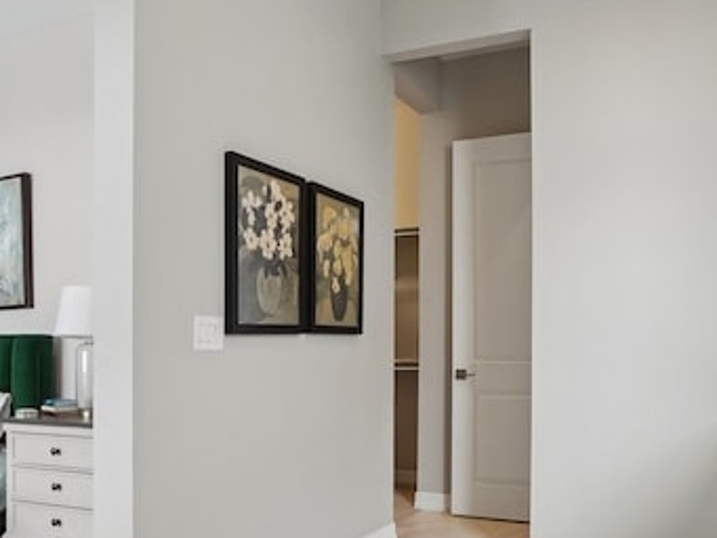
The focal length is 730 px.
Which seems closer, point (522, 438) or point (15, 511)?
point (15, 511)

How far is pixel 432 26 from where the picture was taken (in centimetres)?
383

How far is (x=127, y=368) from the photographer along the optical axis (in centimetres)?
217

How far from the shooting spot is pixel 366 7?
150 inches

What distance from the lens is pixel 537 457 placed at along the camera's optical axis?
11.1 feet

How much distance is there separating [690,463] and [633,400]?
36cm

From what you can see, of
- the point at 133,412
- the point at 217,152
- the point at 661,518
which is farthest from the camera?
the point at 661,518

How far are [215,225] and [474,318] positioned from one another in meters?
2.22

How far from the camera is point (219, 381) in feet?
8.35

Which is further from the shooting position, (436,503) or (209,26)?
(436,503)

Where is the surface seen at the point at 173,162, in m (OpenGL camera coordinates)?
(-0.59, 0.33, -2.39)

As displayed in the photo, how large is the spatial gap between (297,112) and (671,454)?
2.21m

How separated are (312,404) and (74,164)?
2.04m

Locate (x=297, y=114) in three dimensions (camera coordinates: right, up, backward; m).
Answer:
(-0.25, 0.64, -3.13)

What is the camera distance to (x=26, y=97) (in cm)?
434

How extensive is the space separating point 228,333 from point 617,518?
6.45ft

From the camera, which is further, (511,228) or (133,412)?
(511,228)

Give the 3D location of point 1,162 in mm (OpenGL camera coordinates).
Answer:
(-2095, 610, -4408)

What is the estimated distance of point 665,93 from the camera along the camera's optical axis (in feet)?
10.7

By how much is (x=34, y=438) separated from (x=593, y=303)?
269cm

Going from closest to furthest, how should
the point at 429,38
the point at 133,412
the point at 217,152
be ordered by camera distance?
the point at 133,412 < the point at 217,152 < the point at 429,38

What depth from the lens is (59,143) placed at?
4185 millimetres

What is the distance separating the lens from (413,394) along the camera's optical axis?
5469 mm
